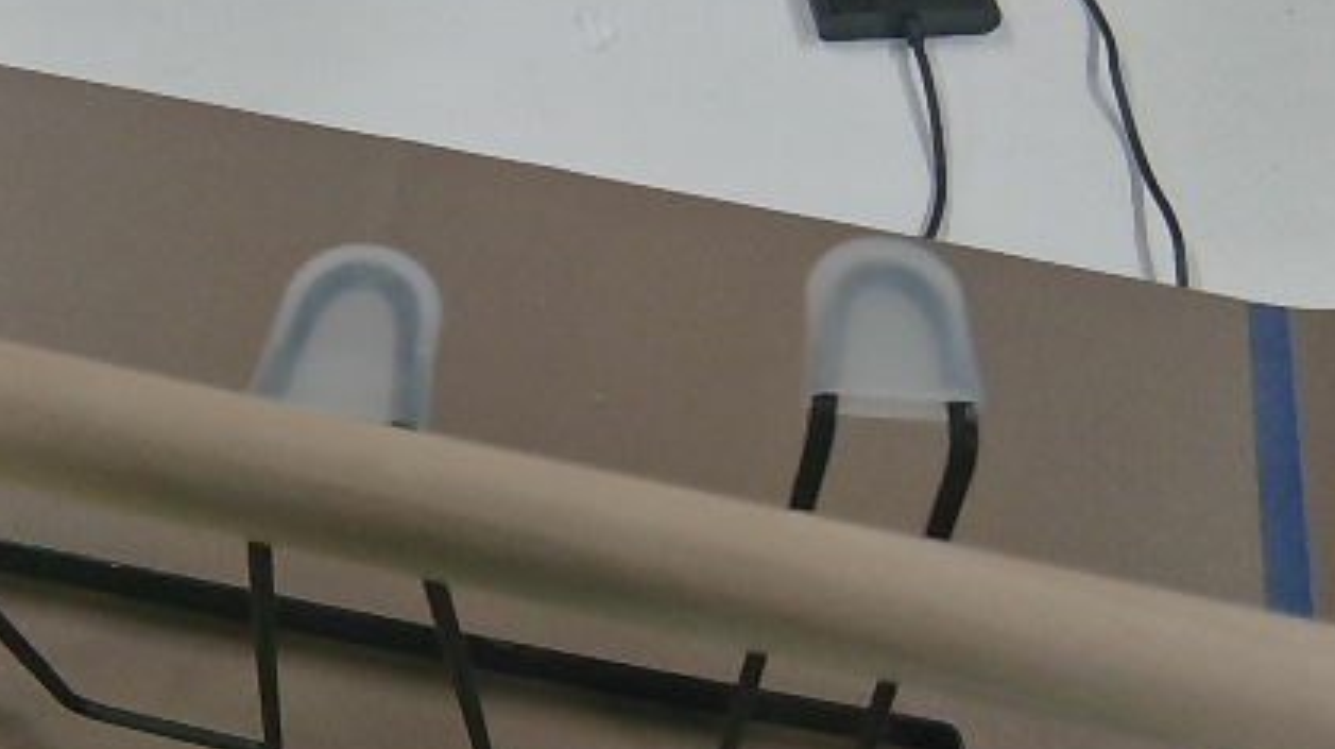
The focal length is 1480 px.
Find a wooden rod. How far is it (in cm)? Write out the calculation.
Pixel: (1177, 667)
Endpoints: (431, 576), (459, 446)
Size in the image = √((459 - 431)² + (576 - 446)²) = 133 px
Real size ≈ 1.3 cm
Depth = focal length · real size / size in the image = 1480 · 1.3 / 133 = 14.5 cm
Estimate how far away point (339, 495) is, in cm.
14.0
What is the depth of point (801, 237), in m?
0.396
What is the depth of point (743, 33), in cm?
59.5
